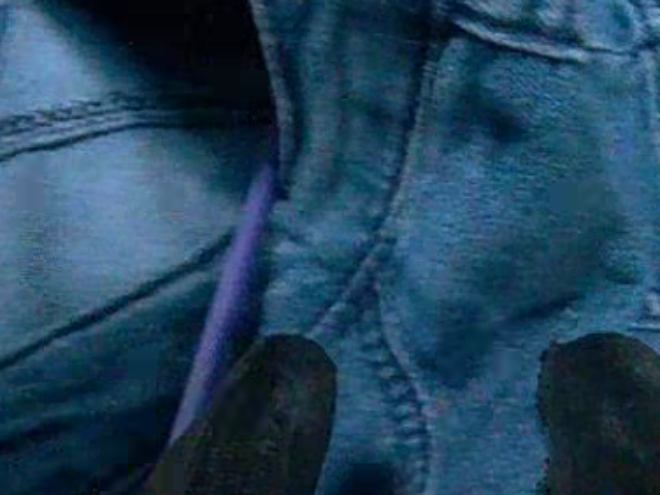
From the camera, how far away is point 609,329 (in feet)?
0.479

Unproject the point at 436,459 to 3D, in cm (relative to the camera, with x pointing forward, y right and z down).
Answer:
(12.8, 2.0, 3.9)

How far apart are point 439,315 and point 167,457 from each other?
0.245 ft

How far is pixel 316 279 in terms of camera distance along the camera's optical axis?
14.2cm

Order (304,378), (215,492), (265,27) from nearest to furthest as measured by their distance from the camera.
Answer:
(215,492) < (304,378) < (265,27)

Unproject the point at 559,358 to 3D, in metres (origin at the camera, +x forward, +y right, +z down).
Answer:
(0.091, 0.030, 0.015)

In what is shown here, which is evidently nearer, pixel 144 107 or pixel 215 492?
pixel 215 492

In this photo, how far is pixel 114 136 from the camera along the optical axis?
6.69 inches

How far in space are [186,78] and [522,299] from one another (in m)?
0.099

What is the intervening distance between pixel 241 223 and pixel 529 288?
0.194 feet

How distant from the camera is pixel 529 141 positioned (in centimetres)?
12.6

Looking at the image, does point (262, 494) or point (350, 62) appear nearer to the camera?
point (262, 494)

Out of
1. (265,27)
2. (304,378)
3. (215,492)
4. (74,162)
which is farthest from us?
(74,162)

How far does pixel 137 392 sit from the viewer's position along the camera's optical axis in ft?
0.446

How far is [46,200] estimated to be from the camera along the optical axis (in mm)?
159

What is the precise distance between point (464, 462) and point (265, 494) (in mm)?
70

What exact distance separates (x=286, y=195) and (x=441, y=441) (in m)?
0.058

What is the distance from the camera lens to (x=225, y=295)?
0.136 m

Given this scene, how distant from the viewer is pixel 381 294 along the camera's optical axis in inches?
5.42

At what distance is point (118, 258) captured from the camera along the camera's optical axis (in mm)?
151

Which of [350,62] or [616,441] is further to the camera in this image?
[350,62]

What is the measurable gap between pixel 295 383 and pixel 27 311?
0.080 meters

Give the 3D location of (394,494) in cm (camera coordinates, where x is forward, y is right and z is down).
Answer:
(12.5, 1.1, 4.4)
